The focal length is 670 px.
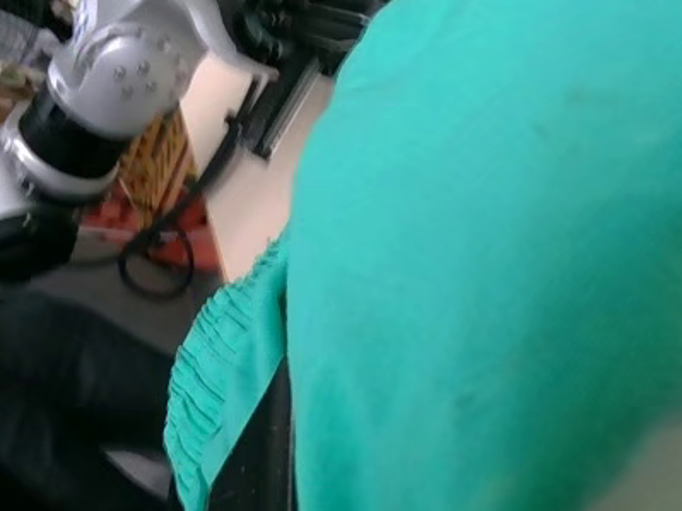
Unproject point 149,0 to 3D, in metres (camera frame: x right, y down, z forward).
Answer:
(-0.090, -0.120, 0.315)

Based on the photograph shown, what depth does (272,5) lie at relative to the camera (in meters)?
0.250

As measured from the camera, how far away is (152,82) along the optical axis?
338 mm

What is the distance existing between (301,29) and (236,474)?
0.216 meters

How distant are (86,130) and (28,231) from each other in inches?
2.70

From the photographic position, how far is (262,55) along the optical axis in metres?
0.261

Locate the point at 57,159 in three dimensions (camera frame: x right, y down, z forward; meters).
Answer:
(-0.152, -0.051, 0.357)

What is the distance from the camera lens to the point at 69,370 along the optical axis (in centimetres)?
92.2

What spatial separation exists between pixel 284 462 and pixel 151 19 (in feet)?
0.983

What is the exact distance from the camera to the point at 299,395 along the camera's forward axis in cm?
7.0

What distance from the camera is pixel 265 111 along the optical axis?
0.885 feet

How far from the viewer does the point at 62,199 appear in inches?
14.71

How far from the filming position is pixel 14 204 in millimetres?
366

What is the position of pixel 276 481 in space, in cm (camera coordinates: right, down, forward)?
(-0.6, 2.2, 6.5)

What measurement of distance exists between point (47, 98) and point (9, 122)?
41 mm

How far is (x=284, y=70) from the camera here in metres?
0.265
